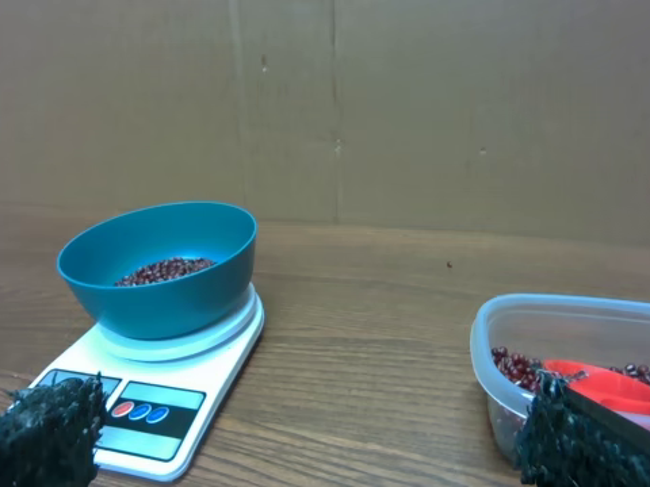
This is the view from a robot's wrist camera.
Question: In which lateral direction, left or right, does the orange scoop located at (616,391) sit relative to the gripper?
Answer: right

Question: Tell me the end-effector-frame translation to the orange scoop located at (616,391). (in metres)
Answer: right by 0.173 m / down by 0.115 m / forward by 0.125 m

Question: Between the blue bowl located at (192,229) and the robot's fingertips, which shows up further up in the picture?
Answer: the blue bowl located at (192,229)

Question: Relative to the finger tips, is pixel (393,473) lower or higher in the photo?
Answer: lower

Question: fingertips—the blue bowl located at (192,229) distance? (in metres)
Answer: approximately 0.391 m

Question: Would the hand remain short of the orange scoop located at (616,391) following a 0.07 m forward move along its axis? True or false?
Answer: true

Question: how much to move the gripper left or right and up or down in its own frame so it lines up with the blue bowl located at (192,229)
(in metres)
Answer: left by 0.135 m / down by 0.108 m

